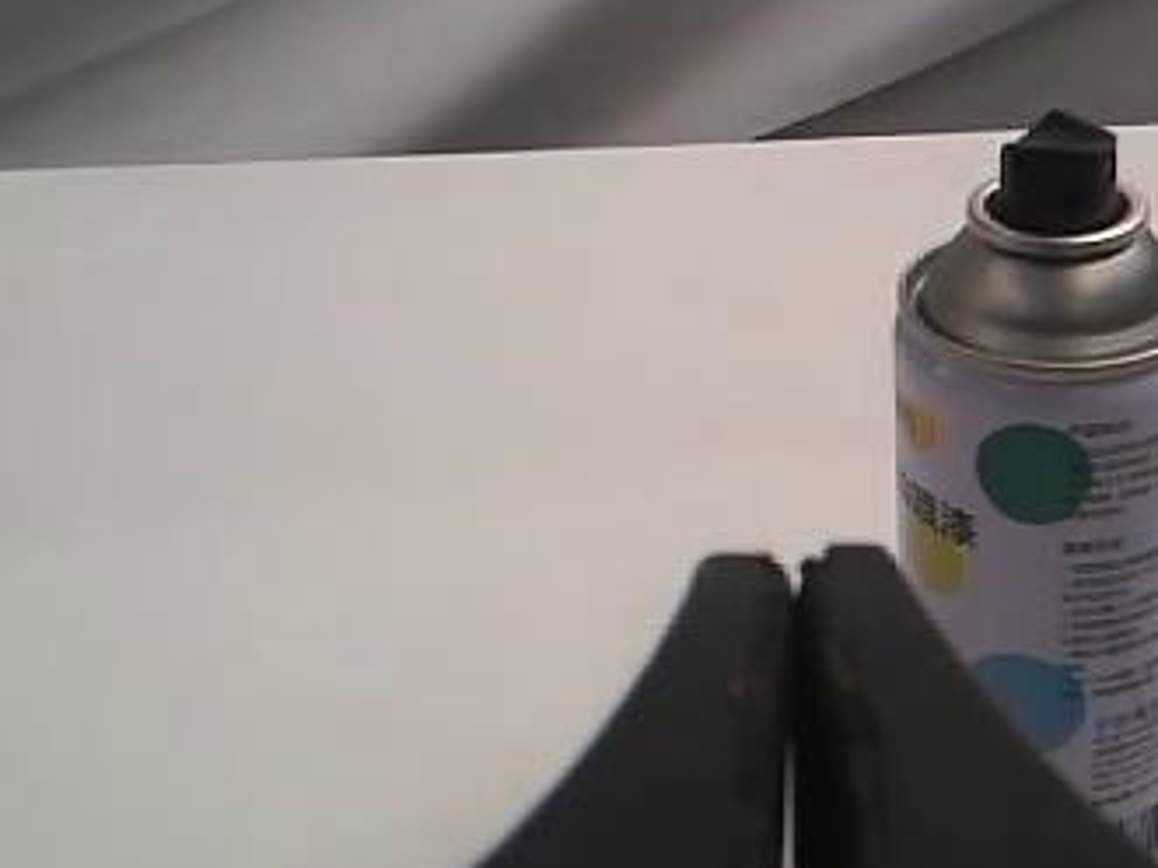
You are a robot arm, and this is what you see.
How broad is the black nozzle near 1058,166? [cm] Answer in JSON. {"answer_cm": 2.1}
